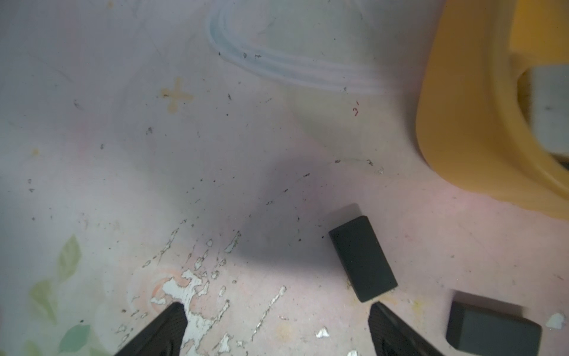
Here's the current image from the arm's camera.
**my fingertips and the dark eraser seen at (358, 249), less than 24 mm apart?**
no

